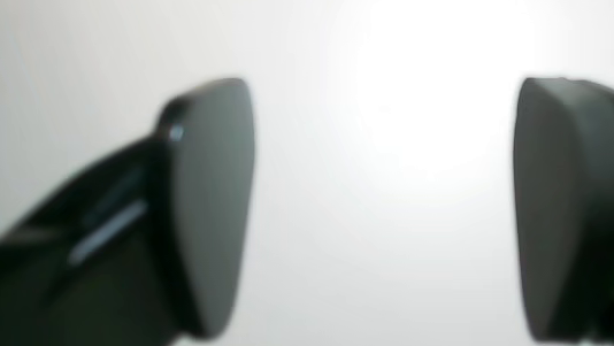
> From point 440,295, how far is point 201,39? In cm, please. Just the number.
14.9
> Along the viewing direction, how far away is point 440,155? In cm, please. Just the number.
25.1
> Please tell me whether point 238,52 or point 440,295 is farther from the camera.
point 238,52
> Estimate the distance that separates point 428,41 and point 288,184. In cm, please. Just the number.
8.9
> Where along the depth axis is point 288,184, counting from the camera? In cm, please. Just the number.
25.1
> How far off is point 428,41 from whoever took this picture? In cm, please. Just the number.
27.0
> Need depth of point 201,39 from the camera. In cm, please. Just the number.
27.8
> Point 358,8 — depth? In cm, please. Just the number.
27.8
